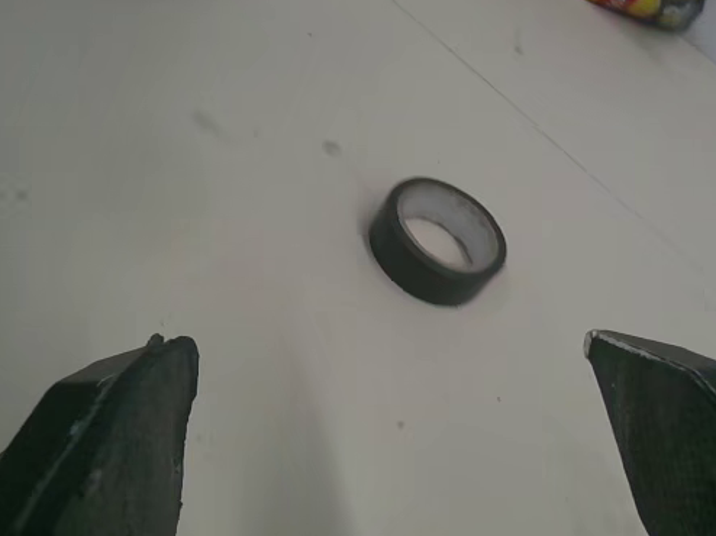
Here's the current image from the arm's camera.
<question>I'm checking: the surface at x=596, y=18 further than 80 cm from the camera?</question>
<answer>Nope.</answer>
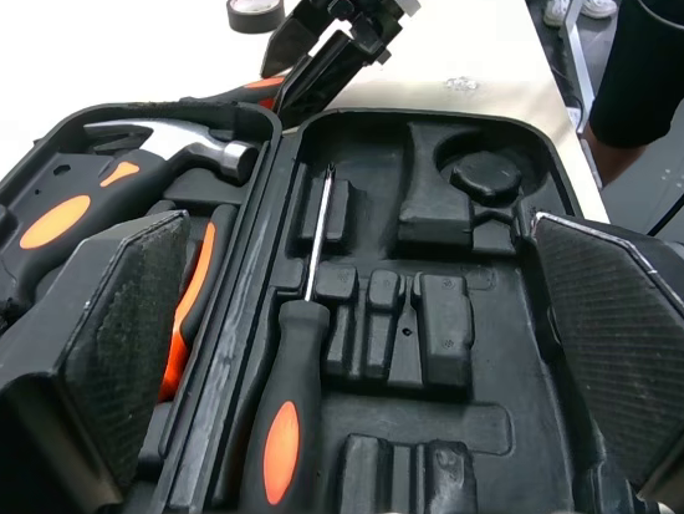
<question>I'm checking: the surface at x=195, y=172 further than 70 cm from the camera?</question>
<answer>Nope.</answer>
